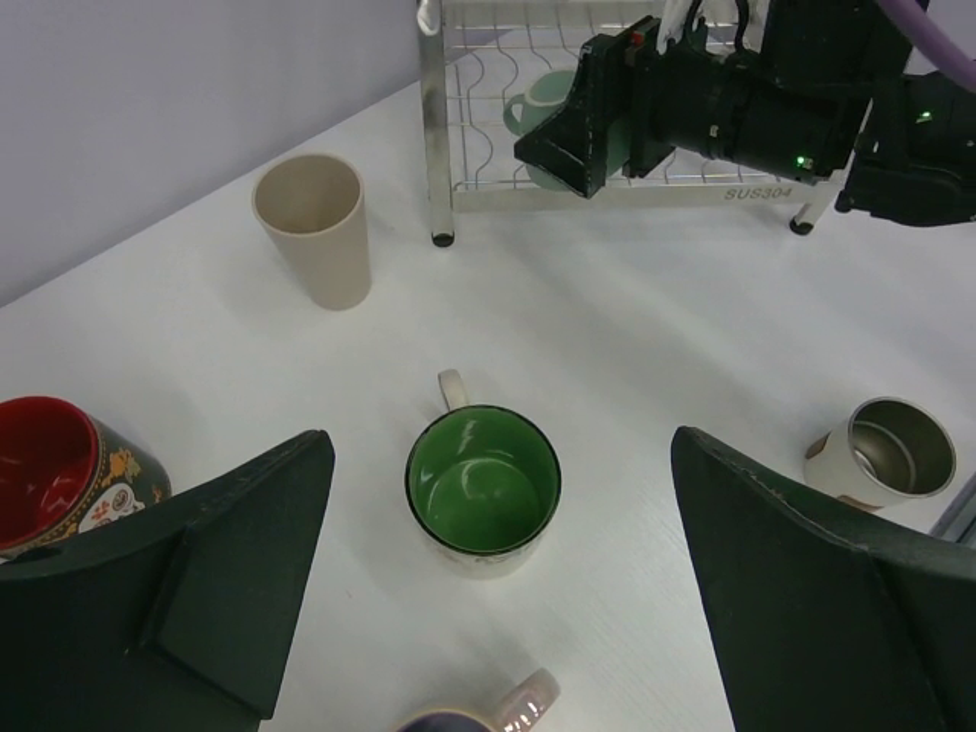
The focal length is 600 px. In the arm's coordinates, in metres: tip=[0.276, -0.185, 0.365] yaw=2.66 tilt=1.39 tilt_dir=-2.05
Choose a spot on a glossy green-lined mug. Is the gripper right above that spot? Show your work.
Glossy green-lined mug: pixel (482, 468)
Spot straight below the gripper: (497, 618)
Error right in the picture ~ -0.014 m
Error up in the picture ~ 0.112 m
Picture right, in the arm's axes = (cos(yaw), sin(yaw)) = (cos(2.66), sin(2.66)) = (-0.886, 0.463)
Picture up, in the arm's axes = (-sin(yaw), cos(yaw)) = (-0.463, -0.886)
Move = error right * picture right + error up * picture up = -0.014 * (-0.886, 0.463) + 0.112 * (-0.463, -0.886) = (-0.039, -0.106) m
Target = tip + move = (0.276, -0.185) + (-0.039, -0.106) = (0.237, -0.291) m
Distance to move = sqrt((-0.039)**2 + (-0.106)**2) = 0.113 m
Lined up (within 0.02 m)? 0.113 >= 0.02, so no
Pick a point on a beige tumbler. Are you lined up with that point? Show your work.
Beige tumbler: pixel (310, 206)
Spot straight below the gripper: (497, 618)
Error right in the picture ~ -0.168 m
Error up in the picture ~ 0.322 m
Picture right, in the arm's axes = (cos(yaw), sin(yaw)) = (cos(2.66), sin(2.66)) = (-0.886, 0.463)
Picture up, in the arm's axes = (-sin(yaw), cos(yaw)) = (-0.463, -0.886)
Move = error right * picture right + error up * picture up = -0.168 * (-0.886, 0.463) + 0.322 * (-0.463, -0.886) = (0.000, -0.363) m
Target = tip + move = (0.276, -0.185) + (0.000, -0.363) = (0.276, -0.548) m
Distance to move = sqrt(0.000**2 + (-0.363)**2) = 0.363 m
Lined up (within 0.02 m)? 0.363 >= 0.02, so no
